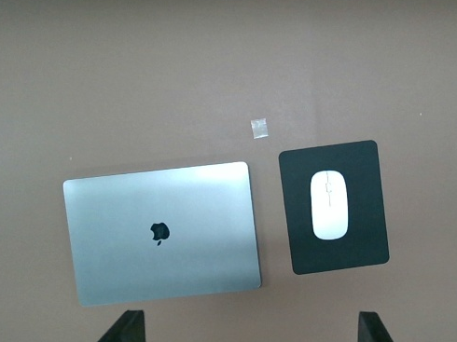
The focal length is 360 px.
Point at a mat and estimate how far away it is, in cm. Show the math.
Location: (366, 245)
Edges: (327, 145), (342, 268)
Apparent size = sqrt((342 - 327)^2 + (268 - 145)^2) = 124 px
True size: about 20.7 cm
Depth = focal length * true size / apparent size = 360 * 20.7 / 124 = 60.1 cm
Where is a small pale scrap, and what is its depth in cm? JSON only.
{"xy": [259, 127], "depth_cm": 59.3}
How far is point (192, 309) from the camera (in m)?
0.609
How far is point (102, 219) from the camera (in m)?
0.591
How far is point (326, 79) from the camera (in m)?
0.589
